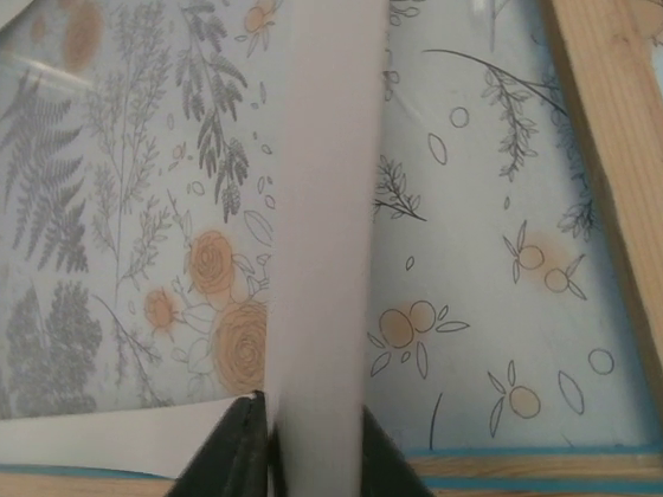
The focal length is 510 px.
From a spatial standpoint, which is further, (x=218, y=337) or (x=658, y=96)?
(x=218, y=337)

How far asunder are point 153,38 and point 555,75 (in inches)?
7.47

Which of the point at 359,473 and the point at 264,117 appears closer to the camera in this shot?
the point at 359,473

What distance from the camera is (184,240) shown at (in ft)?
0.738

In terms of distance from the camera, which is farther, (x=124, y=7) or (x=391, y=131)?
(x=124, y=7)

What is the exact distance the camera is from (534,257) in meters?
0.147

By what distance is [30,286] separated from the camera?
0.299 meters

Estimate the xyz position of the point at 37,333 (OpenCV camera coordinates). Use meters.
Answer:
(-0.176, 0.051, 0.292)

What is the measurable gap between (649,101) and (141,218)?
206 millimetres

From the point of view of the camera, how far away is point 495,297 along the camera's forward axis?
0.152 m

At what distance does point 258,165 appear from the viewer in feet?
0.668

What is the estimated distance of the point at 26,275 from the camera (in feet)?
0.994

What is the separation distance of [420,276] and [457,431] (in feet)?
0.154

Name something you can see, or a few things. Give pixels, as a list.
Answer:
- pinched strip [322,194]

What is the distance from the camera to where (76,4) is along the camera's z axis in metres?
0.289

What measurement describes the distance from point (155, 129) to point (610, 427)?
0.214 meters

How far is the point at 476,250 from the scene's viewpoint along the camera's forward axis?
0.156m

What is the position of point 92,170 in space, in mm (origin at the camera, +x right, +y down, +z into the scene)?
(-131, -42, 269)
